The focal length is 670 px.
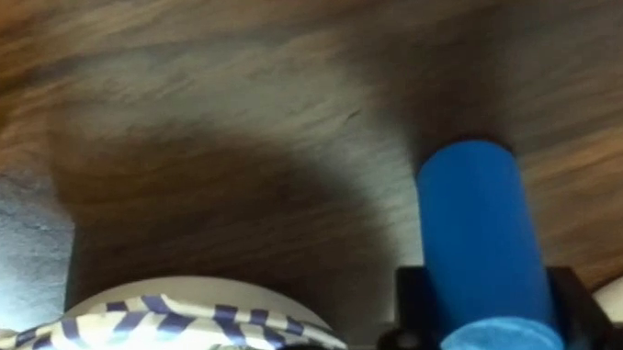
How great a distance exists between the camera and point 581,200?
0.642ft

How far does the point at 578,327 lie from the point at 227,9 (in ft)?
0.339

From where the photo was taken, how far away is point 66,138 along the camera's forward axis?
0.593 ft

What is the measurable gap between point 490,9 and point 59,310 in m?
0.167

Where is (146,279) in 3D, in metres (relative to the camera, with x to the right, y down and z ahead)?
(-0.052, 0.034, 0.218)

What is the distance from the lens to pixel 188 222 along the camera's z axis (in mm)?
202

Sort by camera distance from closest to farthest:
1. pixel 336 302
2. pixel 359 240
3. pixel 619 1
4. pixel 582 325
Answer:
pixel 582 325
pixel 619 1
pixel 359 240
pixel 336 302

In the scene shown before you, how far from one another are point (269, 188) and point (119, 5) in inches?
2.47

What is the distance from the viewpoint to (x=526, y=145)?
18.2 cm

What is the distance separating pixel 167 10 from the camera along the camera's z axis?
0.157 m

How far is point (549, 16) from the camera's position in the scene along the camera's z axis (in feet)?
0.516

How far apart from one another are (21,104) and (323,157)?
3.00 inches

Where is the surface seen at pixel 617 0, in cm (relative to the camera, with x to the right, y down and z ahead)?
(7.1, -4.1, 15.4)

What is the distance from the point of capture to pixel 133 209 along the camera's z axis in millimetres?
198

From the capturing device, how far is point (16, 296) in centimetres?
22.3

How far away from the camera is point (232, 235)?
205 millimetres

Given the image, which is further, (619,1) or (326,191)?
(326,191)

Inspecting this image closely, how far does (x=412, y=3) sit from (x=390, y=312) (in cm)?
11.6

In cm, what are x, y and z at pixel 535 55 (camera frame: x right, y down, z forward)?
(5.5, -2.9, 16.4)

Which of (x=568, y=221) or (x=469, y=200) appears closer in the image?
(x=469, y=200)

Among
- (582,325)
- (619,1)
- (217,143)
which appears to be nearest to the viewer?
(582,325)

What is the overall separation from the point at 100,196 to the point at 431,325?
0.104m

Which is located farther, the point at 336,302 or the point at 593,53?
the point at 336,302
